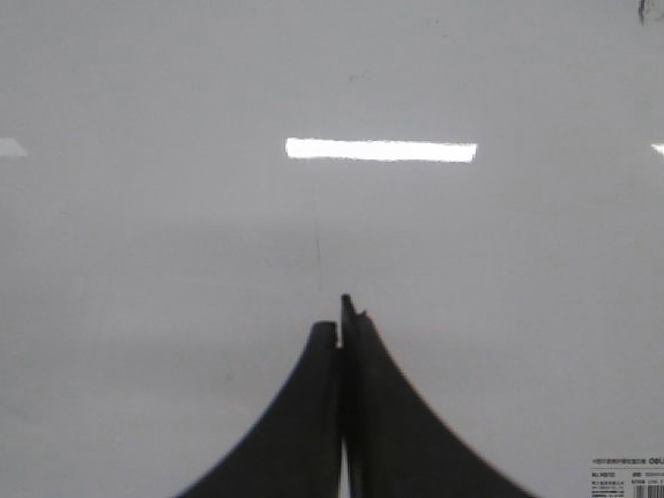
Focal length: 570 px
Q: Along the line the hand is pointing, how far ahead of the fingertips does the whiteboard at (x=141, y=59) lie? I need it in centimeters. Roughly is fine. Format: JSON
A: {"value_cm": 22}
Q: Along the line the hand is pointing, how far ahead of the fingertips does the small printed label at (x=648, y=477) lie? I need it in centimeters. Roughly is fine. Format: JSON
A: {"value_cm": 14}
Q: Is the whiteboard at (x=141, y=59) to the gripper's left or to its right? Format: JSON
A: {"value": "left"}
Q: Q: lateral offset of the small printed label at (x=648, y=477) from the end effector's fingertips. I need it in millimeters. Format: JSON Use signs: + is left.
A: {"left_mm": -161}
